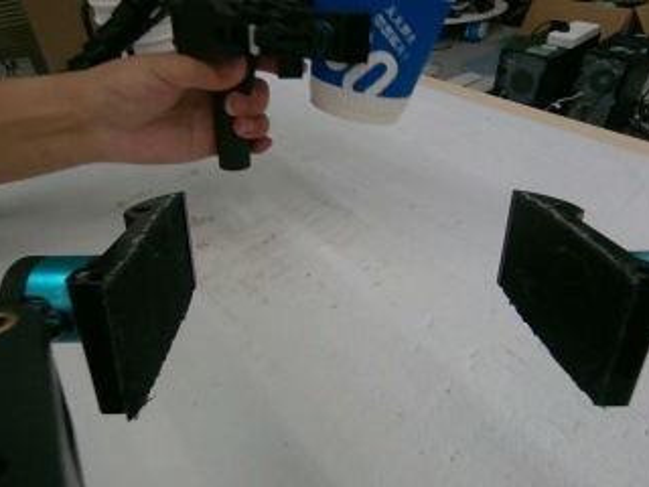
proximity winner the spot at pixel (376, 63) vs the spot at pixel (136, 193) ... spot at pixel (376, 63)
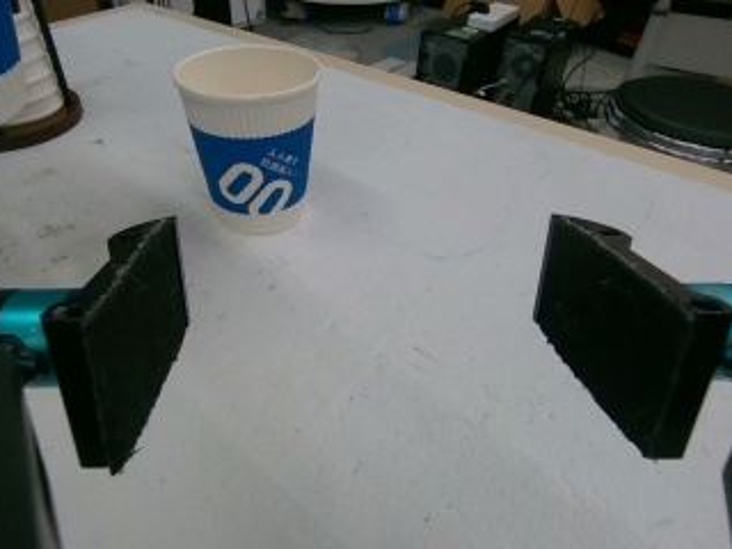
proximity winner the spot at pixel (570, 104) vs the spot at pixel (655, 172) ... spot at pixel (655, 172)
